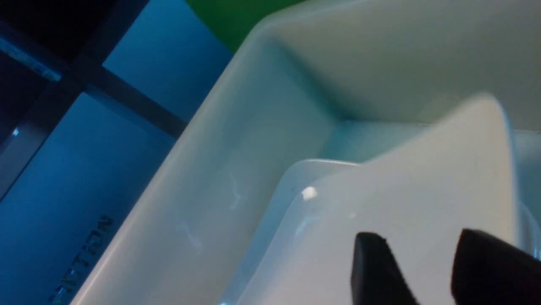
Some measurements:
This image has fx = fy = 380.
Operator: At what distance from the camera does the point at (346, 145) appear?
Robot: 16.0 inches
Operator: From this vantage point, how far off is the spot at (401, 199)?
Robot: 11.7 inches
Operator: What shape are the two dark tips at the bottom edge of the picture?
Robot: Blunt and finger-like
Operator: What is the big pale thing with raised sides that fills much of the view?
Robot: It looks like a plastic tub or bin.
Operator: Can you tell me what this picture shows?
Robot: A close, tilted view into a pale plastic container holding smooth whitish and clear items, with dark gripper tips at the bottom and a blue-lit background on the left.
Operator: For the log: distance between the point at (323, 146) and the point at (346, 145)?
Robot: 1.1 inches
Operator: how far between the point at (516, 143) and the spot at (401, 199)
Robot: 3.7 inches
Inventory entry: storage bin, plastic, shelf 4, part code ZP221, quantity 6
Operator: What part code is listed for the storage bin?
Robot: ZP221
